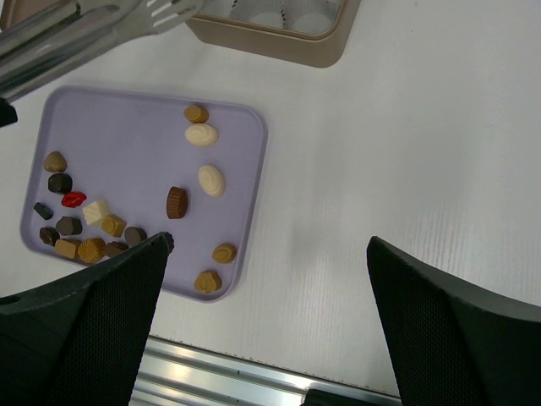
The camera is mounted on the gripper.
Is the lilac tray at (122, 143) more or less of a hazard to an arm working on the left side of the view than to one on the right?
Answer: more
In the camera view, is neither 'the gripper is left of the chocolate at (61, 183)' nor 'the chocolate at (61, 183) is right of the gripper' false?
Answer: no
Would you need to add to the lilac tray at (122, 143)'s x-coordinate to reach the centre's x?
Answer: yes
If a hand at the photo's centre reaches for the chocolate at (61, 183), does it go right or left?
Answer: left
